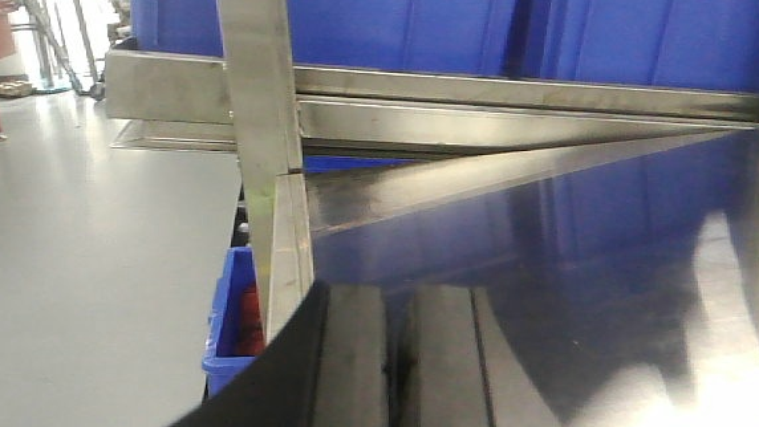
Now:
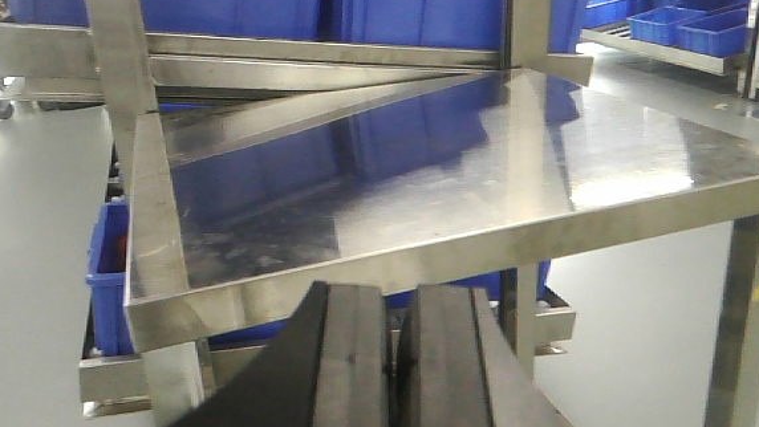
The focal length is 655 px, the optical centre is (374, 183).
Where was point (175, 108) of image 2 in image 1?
[325, 164]
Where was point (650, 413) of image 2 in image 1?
out of view
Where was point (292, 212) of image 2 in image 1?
out of view
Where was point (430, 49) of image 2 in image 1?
[668, 91]
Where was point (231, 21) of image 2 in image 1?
[398, 48]
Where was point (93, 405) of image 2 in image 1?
out of view
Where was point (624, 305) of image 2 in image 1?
out of view
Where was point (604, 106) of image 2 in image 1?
out of view
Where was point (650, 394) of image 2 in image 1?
out of view
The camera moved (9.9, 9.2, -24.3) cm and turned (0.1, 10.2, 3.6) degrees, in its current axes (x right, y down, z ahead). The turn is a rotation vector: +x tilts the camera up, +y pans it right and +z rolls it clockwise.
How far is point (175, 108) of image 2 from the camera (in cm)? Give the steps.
Match in image 1: (325, 164)
Lens distortion: small
With the camera's turn undone = (325, 164) rotated by (-0.1, -10.2, -3.6) degrees = (204, 172)
Shift in y = 172 - 108 = 64 px
Pixels from centre = 172 - 183 = -11 px
Depth = (focal length · move down - pixels from centre · move ahead) / shift = (655 · 9.2 - (-11) · (-24.3)) / 64 = (6026 - 267.3) / 64 = 5758.7 / 64 = 90.0 cm
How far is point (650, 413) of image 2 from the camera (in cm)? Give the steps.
Match in image 1: out of view, so can't triangulate
Depth by eye ≈ 135.0 cm
